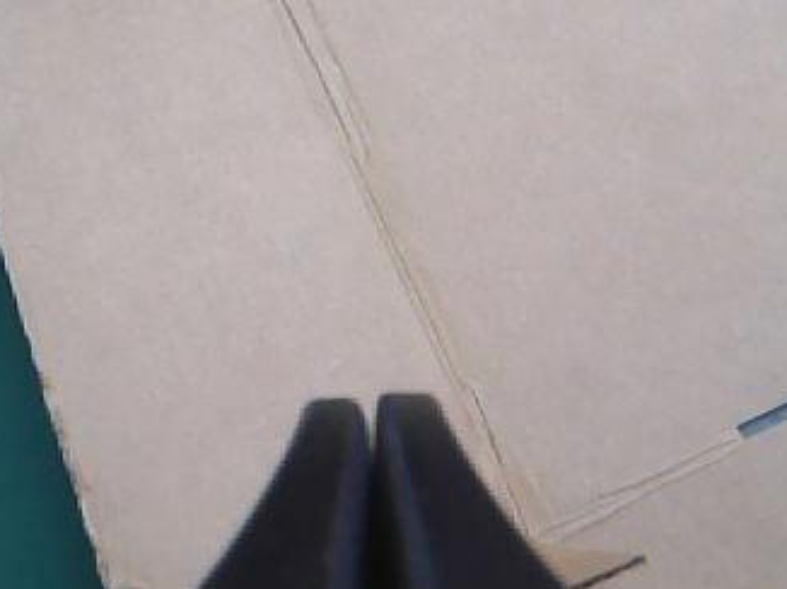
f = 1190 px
What direction, left or right, puts the gripper in line with the board @ (686, 88)?
Answer: Right
Is the board @ (686, 88) still farther away than 21 inches along the line the tool tip is pointing? (Y/N)
Answer: N
